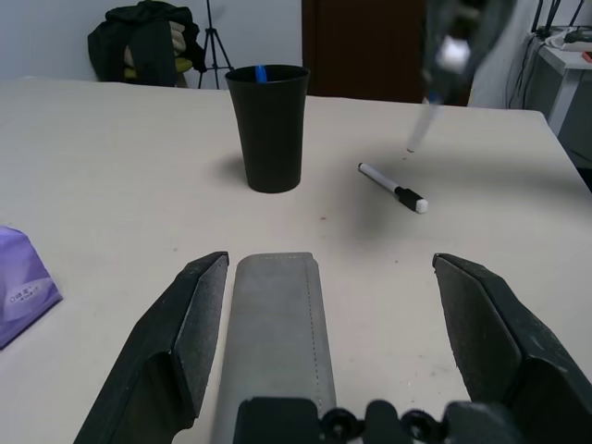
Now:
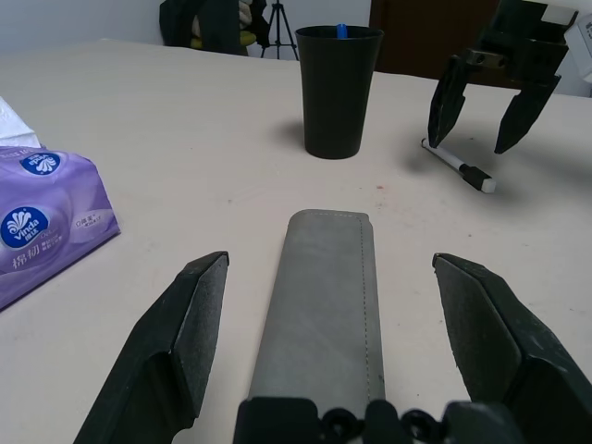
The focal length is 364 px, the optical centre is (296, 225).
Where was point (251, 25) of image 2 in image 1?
[185, 51]
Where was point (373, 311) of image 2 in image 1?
[323, 354]
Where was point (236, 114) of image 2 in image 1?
[176, 153]
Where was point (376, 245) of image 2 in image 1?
[324, 280]
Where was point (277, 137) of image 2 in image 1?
[219, 174]
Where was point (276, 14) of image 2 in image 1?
[210, 38]
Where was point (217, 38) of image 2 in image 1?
[152, 67]
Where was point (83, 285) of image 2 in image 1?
[24, 365]
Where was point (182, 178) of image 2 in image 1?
[125, 229]
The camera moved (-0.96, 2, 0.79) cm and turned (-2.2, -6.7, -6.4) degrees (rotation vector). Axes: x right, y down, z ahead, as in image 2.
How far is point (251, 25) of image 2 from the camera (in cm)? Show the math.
In image 1: (185, 51)
Lens distortion: small
With the camera's turn undone = (185, 51) rotated by (2.2, 6.7, 6.4) degrees = (249, 29)
Shift in y = 29 - 25 = 4 px, too small to triangulate
Depth by eye ≈ 166.2 cm
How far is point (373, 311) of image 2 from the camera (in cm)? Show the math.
In image 1: (323, 354)
Lens distortion: small
With the camera's turn undone = (323, 354) rotated by (2.2, 6.7, 6.4) degrees = (352, 345)
Shift in y = 345 - 311 = 34 px
Pixels from centre = 345 - 225 = 120 px
Depth = (focal length · move down - pixels from centre · move ahead) / shift = (364 · 2 - 120 · 0.79) / 34 = (728 - 94.8) / 34 = 633.2 / 34 = 18.6 cm
